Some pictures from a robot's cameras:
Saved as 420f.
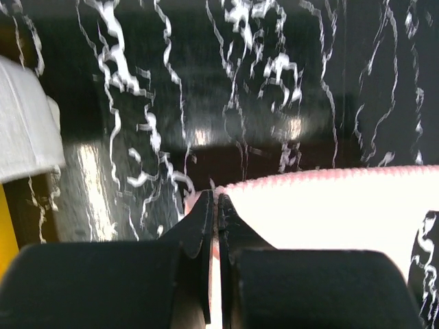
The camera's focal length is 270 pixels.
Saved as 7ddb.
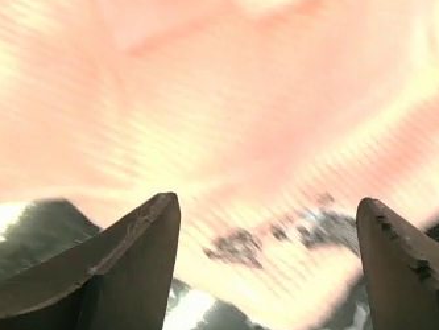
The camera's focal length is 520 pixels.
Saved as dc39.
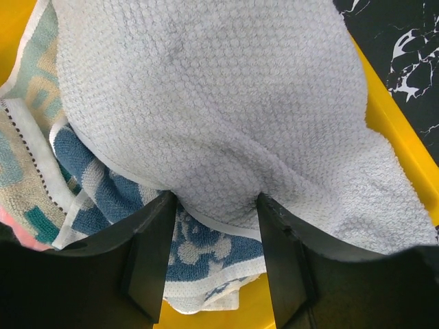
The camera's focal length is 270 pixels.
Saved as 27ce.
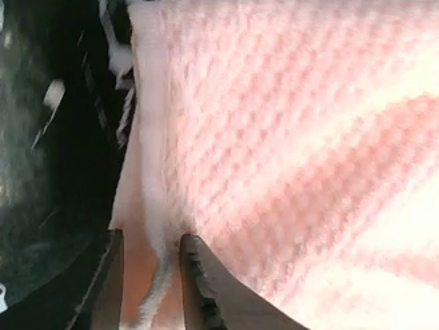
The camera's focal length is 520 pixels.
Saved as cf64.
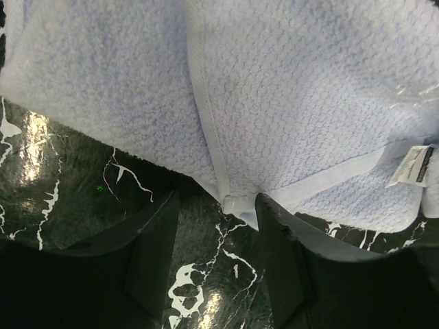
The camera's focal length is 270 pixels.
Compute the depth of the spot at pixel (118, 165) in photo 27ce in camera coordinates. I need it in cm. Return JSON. {"value_cm": 14.8}
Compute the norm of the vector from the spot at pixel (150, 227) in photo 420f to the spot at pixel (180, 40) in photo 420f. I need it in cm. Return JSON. {"value_cm": 15.3}
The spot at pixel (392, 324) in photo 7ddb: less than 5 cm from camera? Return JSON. {"value": false}
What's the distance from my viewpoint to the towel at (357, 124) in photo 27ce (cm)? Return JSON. {"value_cm": 15.1}
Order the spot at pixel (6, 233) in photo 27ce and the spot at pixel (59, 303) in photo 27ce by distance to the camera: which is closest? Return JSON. {"value": "spot at pixel (59, 303) in photo 27ce"}
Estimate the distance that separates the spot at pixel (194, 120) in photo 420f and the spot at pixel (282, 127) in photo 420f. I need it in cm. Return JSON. {"value_cm": 7.9}
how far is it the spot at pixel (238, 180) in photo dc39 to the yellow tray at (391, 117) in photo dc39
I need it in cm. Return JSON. {"value_cm": 11.5}
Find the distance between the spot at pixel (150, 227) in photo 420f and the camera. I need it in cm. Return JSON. {"value_cm": 22.7}
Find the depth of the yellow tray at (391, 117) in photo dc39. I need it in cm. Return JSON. {"value_cm": 17.7}
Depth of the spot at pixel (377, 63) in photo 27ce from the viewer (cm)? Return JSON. {"value_cm": 14.6}
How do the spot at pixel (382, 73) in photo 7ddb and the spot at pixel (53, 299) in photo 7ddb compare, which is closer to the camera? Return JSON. {"value": "spot at pixel (53, 299) in photo 7ddb"}
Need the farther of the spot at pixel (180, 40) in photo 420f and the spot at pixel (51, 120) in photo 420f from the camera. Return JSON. {"value": "spot at pixel (180, 40) in photo 420f"}
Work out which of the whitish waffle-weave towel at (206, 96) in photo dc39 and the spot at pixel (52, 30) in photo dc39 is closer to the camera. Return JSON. {"value": "whitish waffle-weave towel at (206, 96) in photo dc39"}
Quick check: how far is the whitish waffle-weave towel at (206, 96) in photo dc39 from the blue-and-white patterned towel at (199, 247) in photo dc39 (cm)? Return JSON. {"value_cm": 8.7}
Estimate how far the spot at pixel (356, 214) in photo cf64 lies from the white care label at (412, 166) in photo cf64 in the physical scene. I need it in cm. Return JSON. {"value_cm": 4.5}
